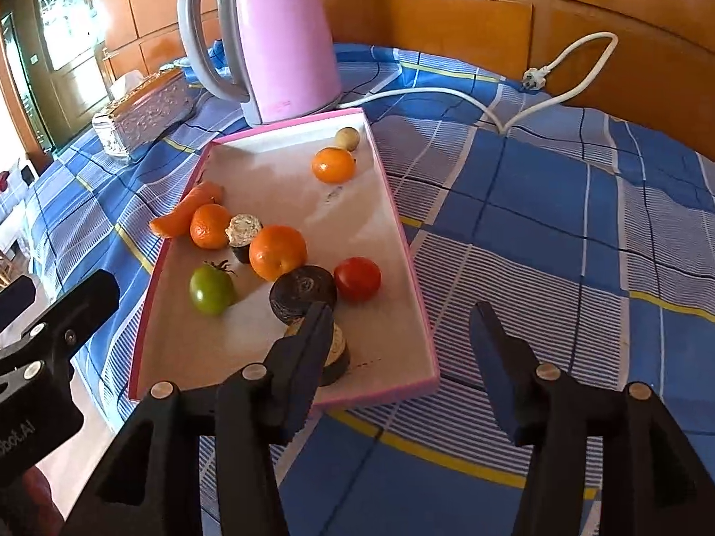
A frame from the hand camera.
direction to move the small pale round fruit at (346, 138) to reach the pink-rimmed tray at (187, 347), left or right: left
the green tomato at (210, 287) is the destination; in depth from the camera, the small pale round fruit at (346, 138) goes closer
The horizontal direction the green tomato at (210, 287) must move in the image to reach the small pale round fruit at (346, 138) is right.
